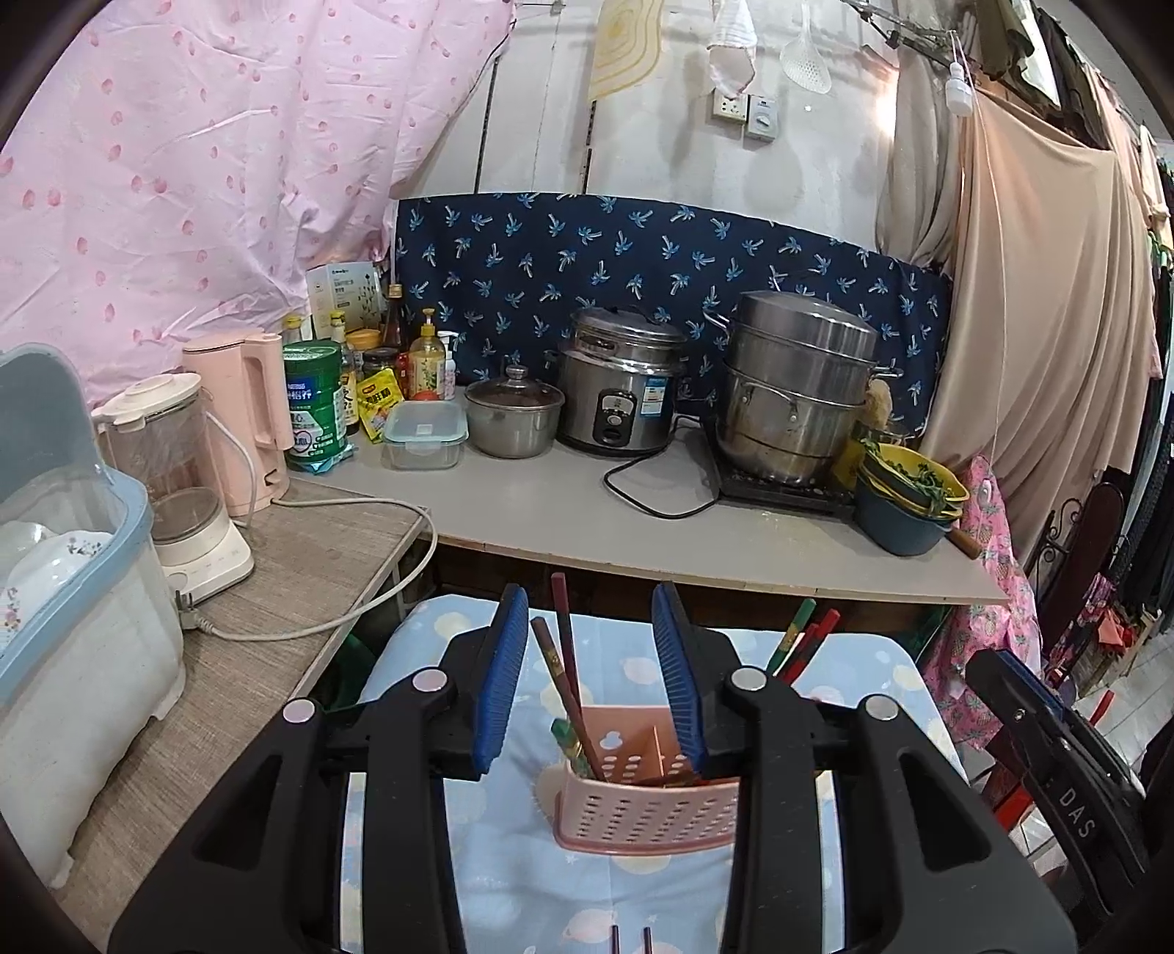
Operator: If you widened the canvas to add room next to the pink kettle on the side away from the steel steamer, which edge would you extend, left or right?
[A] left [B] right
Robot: [A]
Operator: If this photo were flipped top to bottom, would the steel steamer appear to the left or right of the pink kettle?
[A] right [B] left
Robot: [A]
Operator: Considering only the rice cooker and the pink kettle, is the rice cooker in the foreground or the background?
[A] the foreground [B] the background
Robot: [B]
